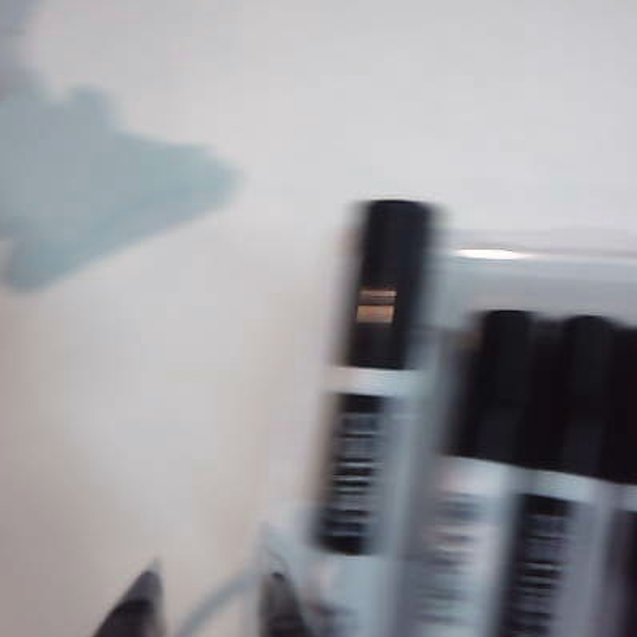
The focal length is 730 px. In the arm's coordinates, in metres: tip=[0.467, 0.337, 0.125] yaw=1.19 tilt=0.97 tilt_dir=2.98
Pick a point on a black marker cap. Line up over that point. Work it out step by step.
Black marker cap: at (394, 232)
Going straight down, the gripper lands at: (318, 591)
Error right in the picture ≈ 0.020 m
Error up in the picture ≈ 0.071 m
Picture right, in the arm's axes = (cos(yaw), sin(yaw)) = (cos(1.19), sin(1.19)) = (0.372, 0.928)
Picture up, in the arm's axes = (-sin(yaw), cos(yaw)) = (-0.928, 0.372)
Move = error right · picture right + error up · picture up = 0.020 · (0.372, 0.928) + 0.071 · (-0.928, 0.372) = (-0.058, 0.045) m
Target = tip + move = (0.467, 0.337) + (-0.058, 0.045) = (0.409, 0.382) m
Length of the move = √((-0.058)² + 0.045²) = 0.073 m
Already lined up (within 0.02 m)? 0.073 ≥ 0.02, so no
